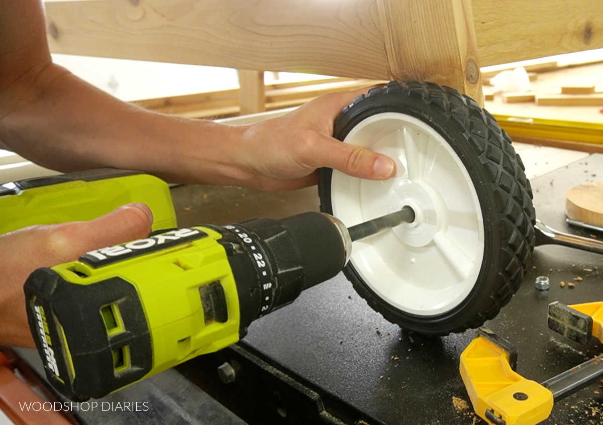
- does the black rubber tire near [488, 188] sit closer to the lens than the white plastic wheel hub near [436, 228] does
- yes
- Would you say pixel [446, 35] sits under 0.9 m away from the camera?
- yes
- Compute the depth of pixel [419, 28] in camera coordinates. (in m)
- That's 0.593 m.
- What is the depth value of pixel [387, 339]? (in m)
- 0.651 m.
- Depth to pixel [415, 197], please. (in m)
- That's 0.649 m.
